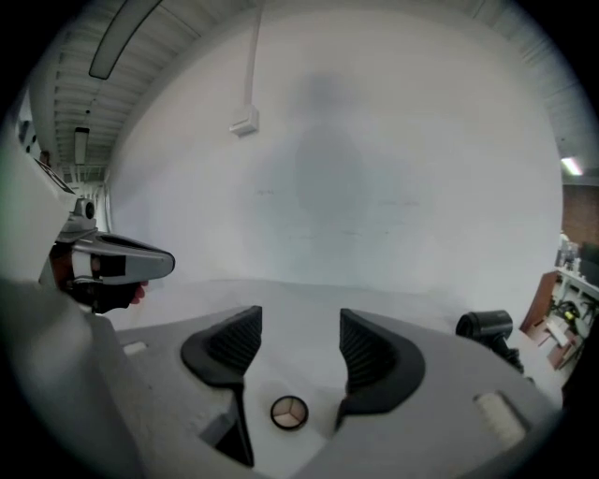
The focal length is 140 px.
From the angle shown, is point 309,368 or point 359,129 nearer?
point 309,368

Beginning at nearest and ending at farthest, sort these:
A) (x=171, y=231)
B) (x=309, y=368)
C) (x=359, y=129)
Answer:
(x=309, y=368) < (x=359, y=129) < (x=171, y=231)

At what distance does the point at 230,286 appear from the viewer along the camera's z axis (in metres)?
0.47

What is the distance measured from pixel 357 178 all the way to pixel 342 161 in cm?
6.7

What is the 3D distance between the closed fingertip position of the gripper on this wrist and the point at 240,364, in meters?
0.06

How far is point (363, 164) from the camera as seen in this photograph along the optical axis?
0.36m

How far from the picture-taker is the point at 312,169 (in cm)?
39.7

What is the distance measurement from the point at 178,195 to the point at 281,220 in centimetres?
59.9

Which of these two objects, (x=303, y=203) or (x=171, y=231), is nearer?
(x=303, y=203)

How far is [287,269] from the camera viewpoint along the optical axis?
0.48 meters

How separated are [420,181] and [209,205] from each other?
0.76 metres

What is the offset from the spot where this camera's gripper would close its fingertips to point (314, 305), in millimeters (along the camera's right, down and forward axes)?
(42, 125, 252)

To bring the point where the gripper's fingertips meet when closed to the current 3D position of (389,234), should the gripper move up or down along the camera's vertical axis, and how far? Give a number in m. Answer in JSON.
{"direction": "up", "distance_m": 0.068}

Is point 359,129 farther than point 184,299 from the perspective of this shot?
No

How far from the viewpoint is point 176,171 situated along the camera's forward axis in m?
0.55

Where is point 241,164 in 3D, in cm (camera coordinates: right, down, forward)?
(-21.1, -27.0, 44.8)

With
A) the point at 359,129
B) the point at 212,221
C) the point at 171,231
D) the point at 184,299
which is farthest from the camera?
the point at 171,231

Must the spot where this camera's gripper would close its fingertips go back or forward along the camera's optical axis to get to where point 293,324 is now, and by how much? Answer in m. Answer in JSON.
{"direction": "forward", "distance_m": 0.190}

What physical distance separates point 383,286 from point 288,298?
304mm

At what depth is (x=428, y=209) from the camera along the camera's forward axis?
330 mm

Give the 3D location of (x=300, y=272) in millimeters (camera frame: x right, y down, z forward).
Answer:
(-1, 113, 473)

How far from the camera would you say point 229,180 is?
47.4 centimetres

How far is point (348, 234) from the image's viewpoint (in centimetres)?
41.0

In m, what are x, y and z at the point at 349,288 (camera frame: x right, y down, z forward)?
(0.155, 0.157, 0.426)

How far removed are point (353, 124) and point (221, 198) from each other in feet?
1.73

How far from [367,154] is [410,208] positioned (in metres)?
0.20

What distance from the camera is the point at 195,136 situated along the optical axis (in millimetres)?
475
